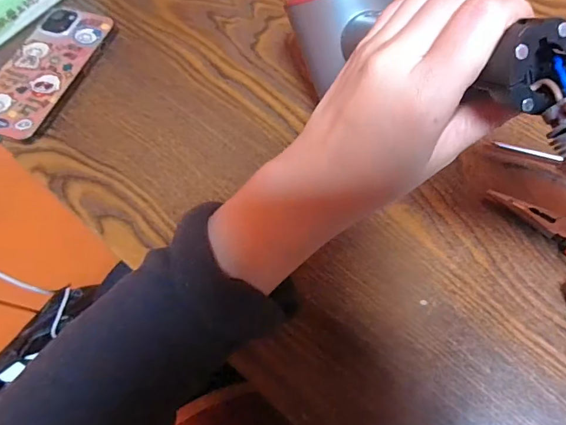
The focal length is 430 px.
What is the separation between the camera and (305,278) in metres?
0.31

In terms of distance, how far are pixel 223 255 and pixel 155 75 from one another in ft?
0.88

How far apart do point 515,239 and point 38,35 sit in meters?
0.46

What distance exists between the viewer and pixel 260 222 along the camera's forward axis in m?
0.20

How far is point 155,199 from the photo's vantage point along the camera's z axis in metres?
0.36

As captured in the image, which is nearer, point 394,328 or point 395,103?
point 395,103

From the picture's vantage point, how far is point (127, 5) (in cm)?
45.7

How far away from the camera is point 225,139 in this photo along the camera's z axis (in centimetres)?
37.6

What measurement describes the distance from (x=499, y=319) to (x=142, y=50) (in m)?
0.39

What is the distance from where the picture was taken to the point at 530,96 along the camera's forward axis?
0.13 metres

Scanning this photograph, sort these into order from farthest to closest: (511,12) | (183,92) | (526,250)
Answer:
(183,92), (526,250), (511,12)

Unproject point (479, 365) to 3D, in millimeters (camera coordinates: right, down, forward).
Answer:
(130, 101, 266)

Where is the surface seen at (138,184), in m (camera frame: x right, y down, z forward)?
(-0.109, -0.023, 0.369)

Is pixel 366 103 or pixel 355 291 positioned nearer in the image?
pixel 366 103

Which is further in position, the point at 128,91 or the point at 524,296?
the point at 128,91

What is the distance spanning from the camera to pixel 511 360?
262 millimetres

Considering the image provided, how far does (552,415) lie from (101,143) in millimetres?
394

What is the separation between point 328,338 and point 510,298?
0.425 feet

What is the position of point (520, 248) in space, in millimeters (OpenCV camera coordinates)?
(176, 27, 289)

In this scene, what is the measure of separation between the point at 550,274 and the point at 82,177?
1.210 feet

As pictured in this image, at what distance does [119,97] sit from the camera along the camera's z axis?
409 mm

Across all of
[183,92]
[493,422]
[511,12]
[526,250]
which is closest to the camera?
[511,12]

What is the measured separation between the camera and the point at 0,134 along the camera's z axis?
405mm
